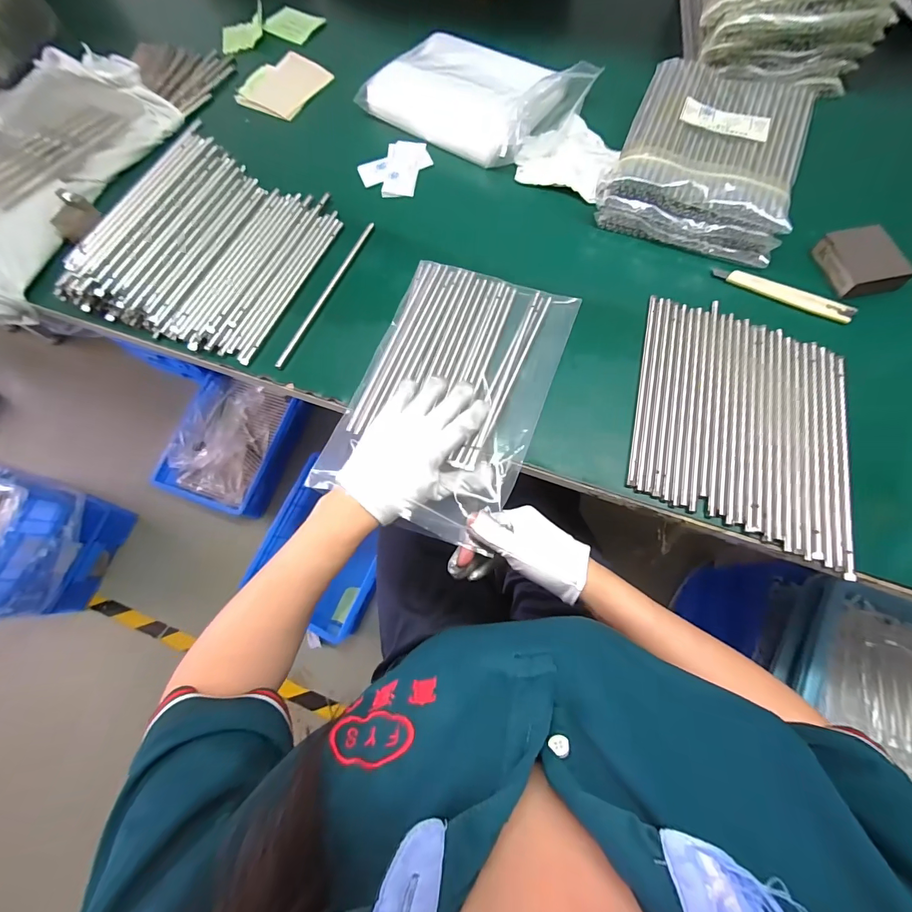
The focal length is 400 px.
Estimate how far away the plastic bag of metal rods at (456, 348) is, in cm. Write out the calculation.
Edges: (513, 283), (408, 529)
Physical size ≈ 27.5 cm
Size in pixels = √((513 − 408)² + (529 − 283)²) = 267 px
Depth = focal length × physical size ÷ size in pixels = 400 × 27.5 ÷ 267 = 41.2 cm
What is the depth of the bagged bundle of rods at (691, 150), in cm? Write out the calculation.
Edges: (601, 185), (791, 230)
Physical size ≈ 23.0 cm
Size in pixels = √((791 − 601)² + (230 − 185)²) = 195 px
Depth = focal length × physical size ÷ size in pixels = 400 × 23.0 ÷ 195 = 47.2 cm
